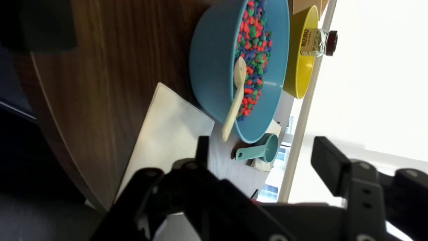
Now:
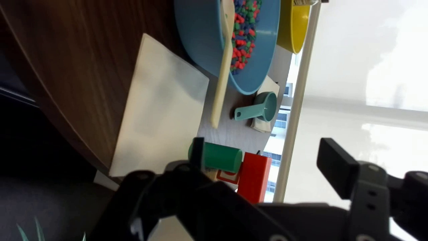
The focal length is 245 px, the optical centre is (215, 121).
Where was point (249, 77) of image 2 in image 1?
[254, 124]
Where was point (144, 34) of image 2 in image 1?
[159, 84]
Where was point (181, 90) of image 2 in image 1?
[187, 133]
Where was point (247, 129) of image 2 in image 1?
[247, 169]
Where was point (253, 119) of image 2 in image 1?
[254, 159]
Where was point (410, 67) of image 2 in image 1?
[409, 116]
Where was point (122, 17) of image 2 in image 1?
[141, 69]
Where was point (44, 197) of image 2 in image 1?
[33, 217]
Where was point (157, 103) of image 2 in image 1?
[163, 146]
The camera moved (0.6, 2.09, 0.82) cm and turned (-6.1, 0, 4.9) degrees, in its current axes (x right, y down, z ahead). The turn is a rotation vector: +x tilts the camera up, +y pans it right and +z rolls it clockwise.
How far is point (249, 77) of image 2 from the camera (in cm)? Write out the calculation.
In image 1: (254, 124)
Lens distortion: small
Corrected for the turn = (254, 124) rotated by (6.1, 0, -4.9) degrees = (253, 95)
Parallax in y = 95 − 77 = 18 px
Pixels from centre = 95 − 121 = -26 px
Depth = (focal length × move down − pixels from centre × move ahead) / parallax = (245 × 2.09 − (-26) × 0.82) / 18 = (512.05 − (-21.32)) / 18 = 533.37 / 18 = 29.6 cm
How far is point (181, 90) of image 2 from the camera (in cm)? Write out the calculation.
In image 1: (187, 133)
Lens distortion: small
Corrected for the turn = (187, 133) rotated by (6.1, 0, -4.9) degrees = (187, 109)
Parallax in y = 109 − 90 = 19 px
Pixels from centre = 109 − 121 = -12 px
Depth = (focal length × move down − pixels from centre × move ahead) / parallax = (245 × 2.09 − (-12) × 0.82) / 19 = (512.05 − (-9.84)) / 19 = 521.89 / 19 = 27.5 cm
